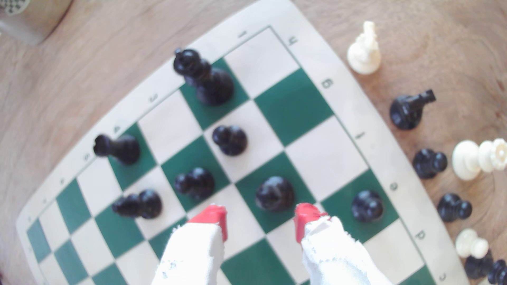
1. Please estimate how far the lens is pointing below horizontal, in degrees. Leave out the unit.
76
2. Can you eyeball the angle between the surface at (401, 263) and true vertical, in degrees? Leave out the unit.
90
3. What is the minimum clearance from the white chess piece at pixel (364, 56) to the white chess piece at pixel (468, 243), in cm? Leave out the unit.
12.0
